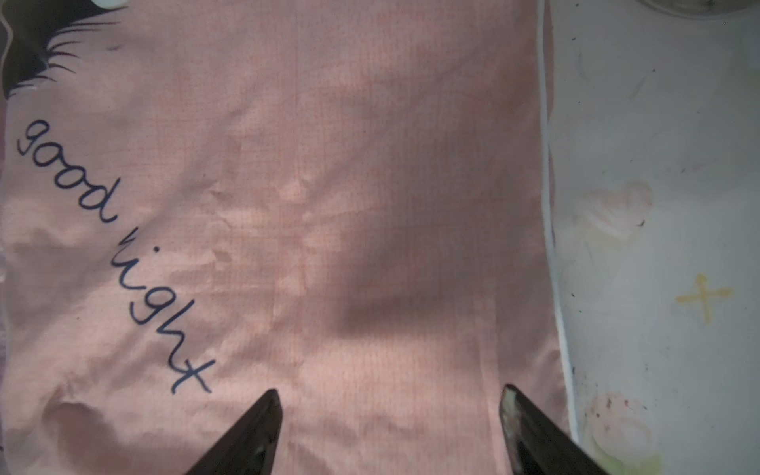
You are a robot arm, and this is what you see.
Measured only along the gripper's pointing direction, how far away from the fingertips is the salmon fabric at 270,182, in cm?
6.8 centimetres
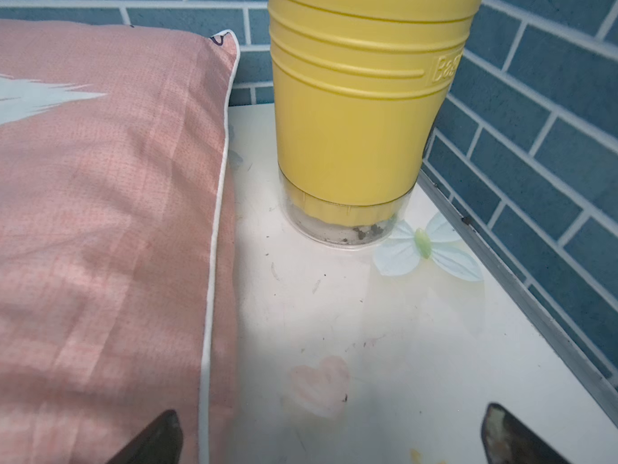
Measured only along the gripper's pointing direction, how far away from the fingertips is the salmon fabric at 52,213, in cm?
5.4 centimetres
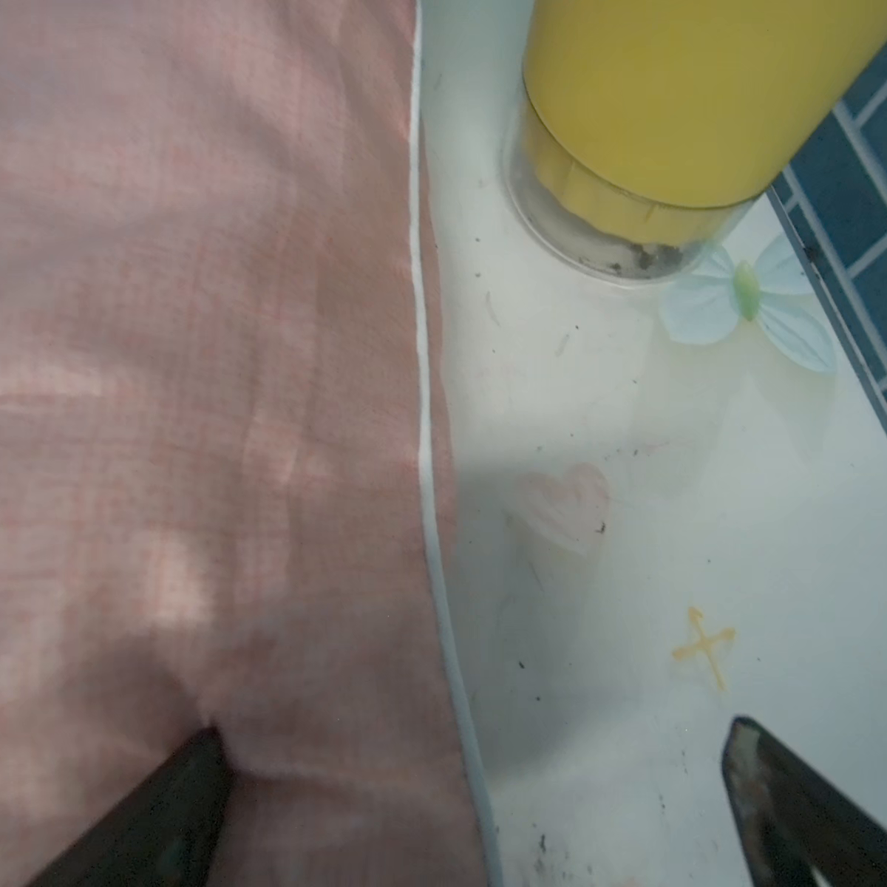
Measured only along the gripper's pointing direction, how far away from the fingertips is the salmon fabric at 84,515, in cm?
0.6 centimetres
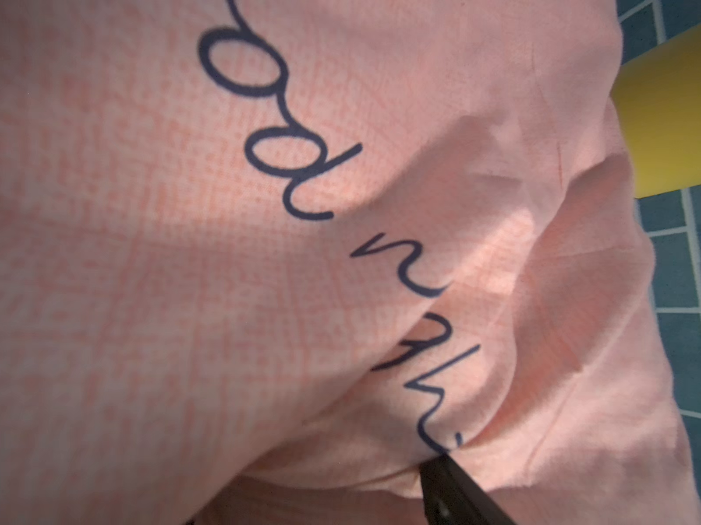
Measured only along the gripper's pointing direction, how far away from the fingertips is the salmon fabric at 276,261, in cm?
0.9 centimetres
